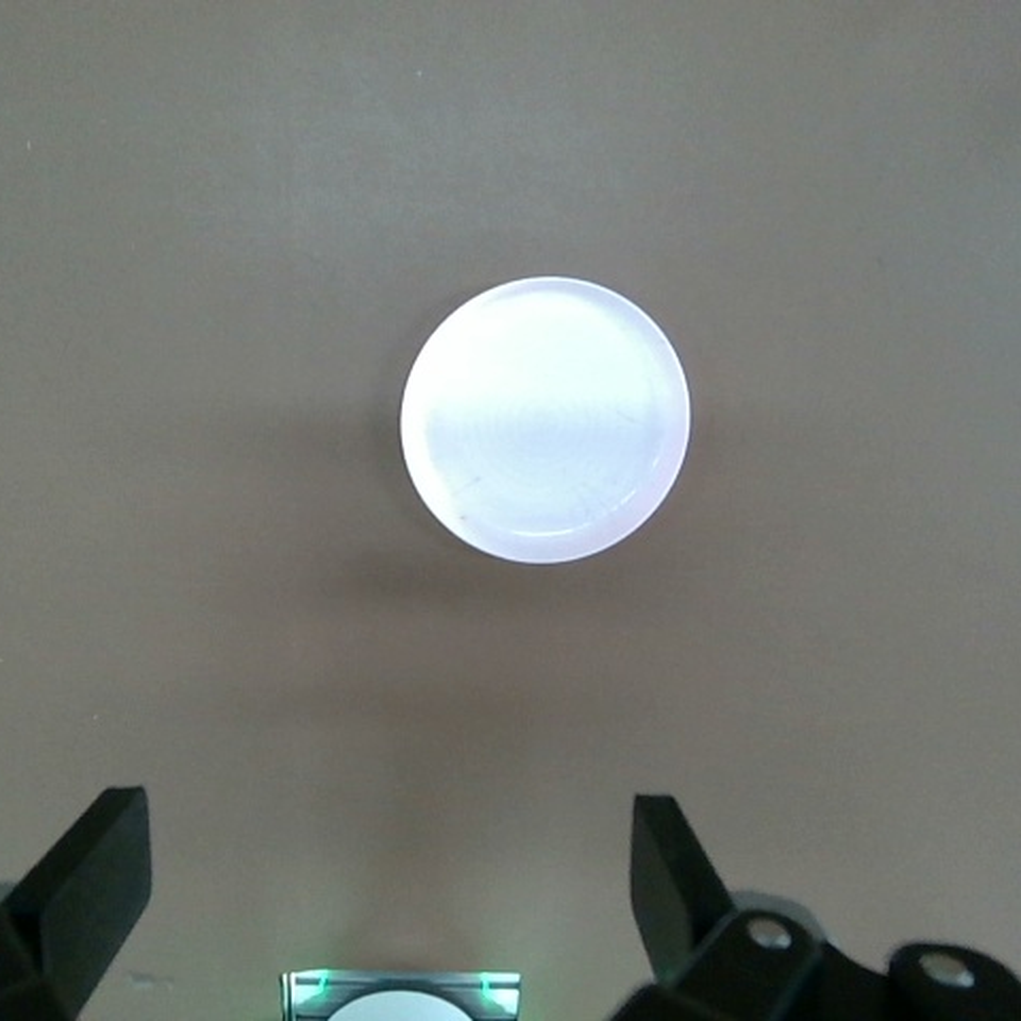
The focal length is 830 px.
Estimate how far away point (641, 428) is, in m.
0.544
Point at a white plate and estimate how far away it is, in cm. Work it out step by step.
Location: (547, 413)
Endpoints: (480, 549), (610, 290)
Apparent span = sqrt((610 - 480)^2 + (549 - 290)^2) = 290 px
True span: about 18.6 cm
Distance = focal length * true span / apparent span = 830 * 18.6 / 290 = 53.2 cm
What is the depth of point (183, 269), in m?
0.519
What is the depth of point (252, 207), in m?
0.509
